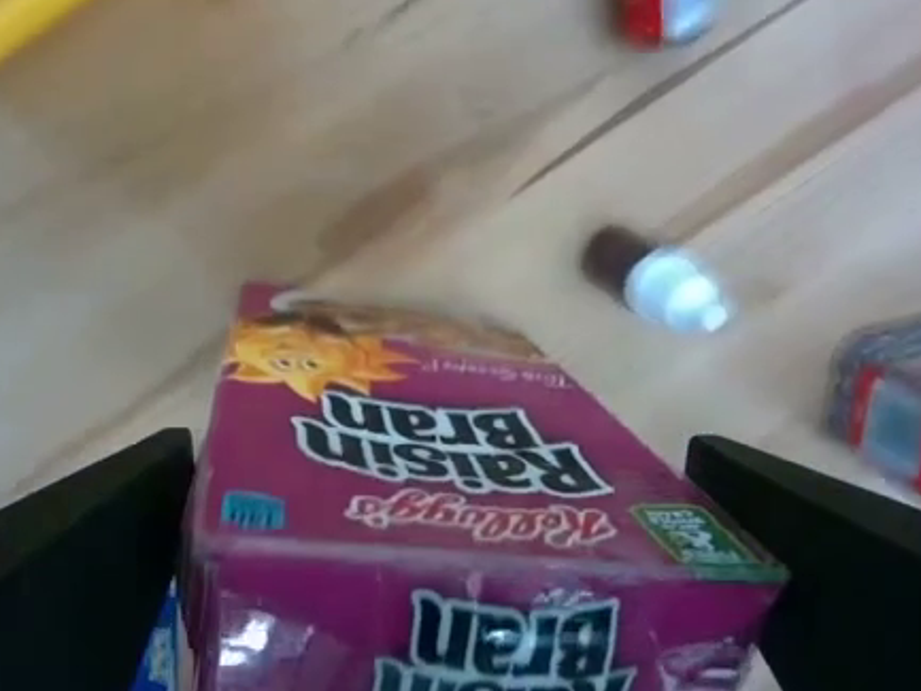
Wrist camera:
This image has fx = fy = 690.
- I want to know the distance between the gripper fingertips and the pink carton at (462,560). (in meters) Reply in plain English.
- The fingertips are 0.037 m from the pink carton.
